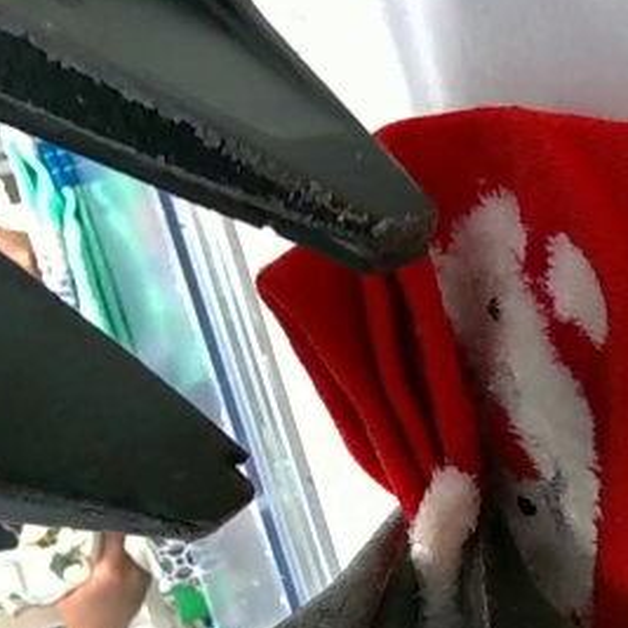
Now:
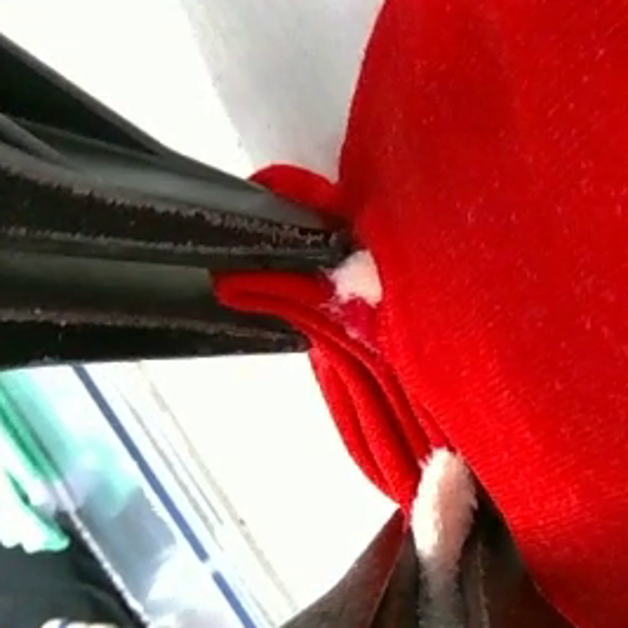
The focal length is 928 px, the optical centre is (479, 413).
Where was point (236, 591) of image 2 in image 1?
[279, 533]
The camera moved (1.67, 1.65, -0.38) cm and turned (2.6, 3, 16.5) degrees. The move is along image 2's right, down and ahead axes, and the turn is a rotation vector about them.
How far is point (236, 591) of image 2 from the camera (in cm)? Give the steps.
Match in image 1: (279, 533)
Lens distortion: small
With the camera's turn undone = (279, 533) rotated by (-2.6, -3, -16.5) degrees = (276, 637)
Parallax in y = 637 − 591 = 46 px
Pixels from centre = 637 − 413 = 224 px
Depth = (focal length × move down − pixels from centre × move ahead) ÷ parallax = (928 × 1.65 − 224 × (-0.38)) ÷ 46 = (1531.2 − (-85.12)) ÷ 46 = 1616.32 ÷ 46 = 35.1 cm
